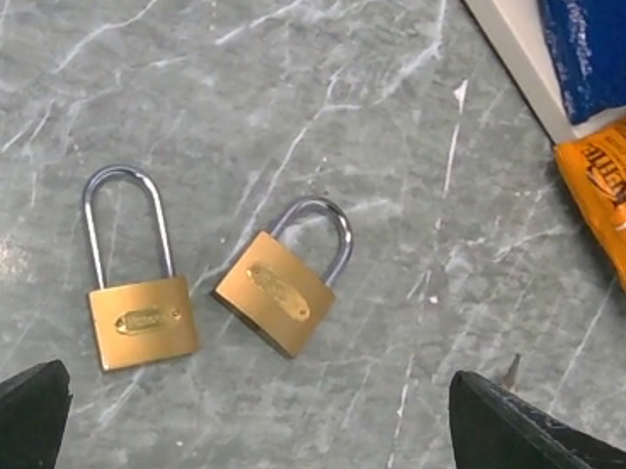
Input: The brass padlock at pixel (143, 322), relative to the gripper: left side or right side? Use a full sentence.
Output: Relative to the gripper, the brass padlock at pixel (143, 322) is on the left.
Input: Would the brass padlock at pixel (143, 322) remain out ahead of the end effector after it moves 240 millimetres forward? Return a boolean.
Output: False
